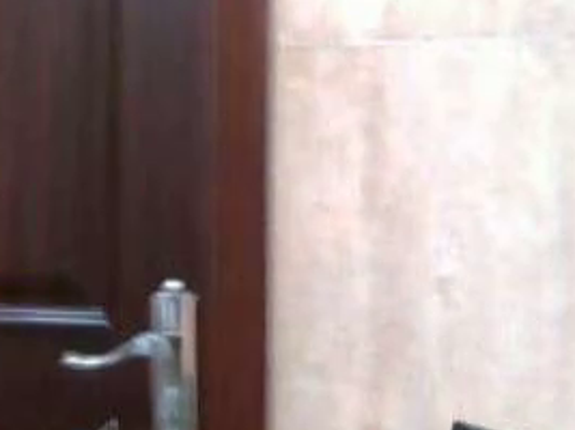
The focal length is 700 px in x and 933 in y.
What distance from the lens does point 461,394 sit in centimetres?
62.2

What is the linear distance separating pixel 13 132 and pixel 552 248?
0.573 metres

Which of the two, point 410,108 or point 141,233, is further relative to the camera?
point 141,233

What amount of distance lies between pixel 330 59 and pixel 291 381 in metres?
0.222

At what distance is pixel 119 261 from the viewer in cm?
76.6

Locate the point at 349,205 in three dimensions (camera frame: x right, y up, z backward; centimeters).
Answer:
(5.4, 0.7, -63.1)

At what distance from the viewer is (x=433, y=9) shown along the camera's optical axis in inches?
24.43

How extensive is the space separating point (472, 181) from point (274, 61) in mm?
192

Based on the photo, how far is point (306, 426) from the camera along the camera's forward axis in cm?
64.0

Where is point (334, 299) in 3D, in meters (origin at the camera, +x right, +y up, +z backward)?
(0.041, -0.057, -0.634)

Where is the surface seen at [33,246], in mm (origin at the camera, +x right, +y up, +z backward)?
(-290, -26, -781)

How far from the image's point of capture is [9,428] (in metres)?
0.788

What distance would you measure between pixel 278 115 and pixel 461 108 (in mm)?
161

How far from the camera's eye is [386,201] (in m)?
0.627

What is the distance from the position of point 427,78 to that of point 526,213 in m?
0.122

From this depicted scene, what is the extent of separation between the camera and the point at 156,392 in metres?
0.750

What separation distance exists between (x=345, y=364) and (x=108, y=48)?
0.371 meters

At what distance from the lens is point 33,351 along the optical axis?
2.565ft

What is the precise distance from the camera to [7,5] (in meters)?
0.783
